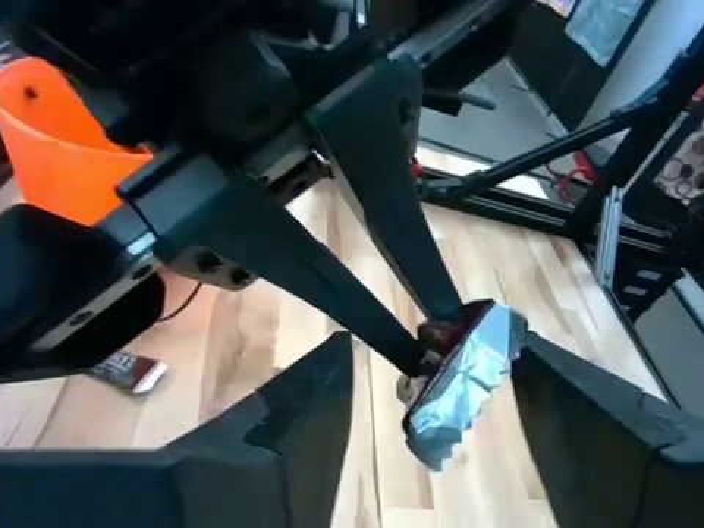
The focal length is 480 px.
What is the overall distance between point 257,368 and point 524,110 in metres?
4.25

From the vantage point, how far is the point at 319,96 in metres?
0.13

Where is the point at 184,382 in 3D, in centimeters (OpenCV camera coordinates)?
(-12.9, 9.1, 37.7)

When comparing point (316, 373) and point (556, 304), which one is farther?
point (556, 304)

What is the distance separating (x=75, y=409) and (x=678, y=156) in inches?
127.47

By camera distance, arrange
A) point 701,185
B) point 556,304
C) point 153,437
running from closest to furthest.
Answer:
point 153,437 < point 556,304 < point 701,185

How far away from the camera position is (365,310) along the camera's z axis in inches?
4.80

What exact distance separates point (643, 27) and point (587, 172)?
179.1 centimetres

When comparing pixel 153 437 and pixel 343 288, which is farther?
pixel 153 437

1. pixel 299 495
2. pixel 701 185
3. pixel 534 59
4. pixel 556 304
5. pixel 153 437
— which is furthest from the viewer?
pixel 534 59

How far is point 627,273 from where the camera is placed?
78.4cm

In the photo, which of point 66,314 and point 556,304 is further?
point 556,304

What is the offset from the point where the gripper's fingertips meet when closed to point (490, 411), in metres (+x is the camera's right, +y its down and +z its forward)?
(0.112, 0.119, 0.330)

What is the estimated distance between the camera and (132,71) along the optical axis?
0.359 ft

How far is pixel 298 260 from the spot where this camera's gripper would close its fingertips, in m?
0.04

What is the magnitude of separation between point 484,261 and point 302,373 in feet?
1.88

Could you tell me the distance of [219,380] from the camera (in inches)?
15.22

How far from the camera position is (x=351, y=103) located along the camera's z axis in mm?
112

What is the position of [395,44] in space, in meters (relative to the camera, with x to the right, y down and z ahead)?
(0.013, -0.063, 0.135)

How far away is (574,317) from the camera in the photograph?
589 mm

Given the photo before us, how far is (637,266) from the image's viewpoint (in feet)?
2.55

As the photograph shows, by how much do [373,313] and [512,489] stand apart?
1.114 feet

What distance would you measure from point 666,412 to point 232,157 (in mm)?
107

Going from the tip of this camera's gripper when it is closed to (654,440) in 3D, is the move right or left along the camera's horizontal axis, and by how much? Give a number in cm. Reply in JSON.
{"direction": "right", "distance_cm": 1.9}

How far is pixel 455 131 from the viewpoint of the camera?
3217 mm

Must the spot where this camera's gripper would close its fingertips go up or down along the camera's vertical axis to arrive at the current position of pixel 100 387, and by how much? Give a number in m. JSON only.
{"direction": "down", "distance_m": 0.069}

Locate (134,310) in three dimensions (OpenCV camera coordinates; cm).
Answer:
(-7.1, 1.5, 16.1)
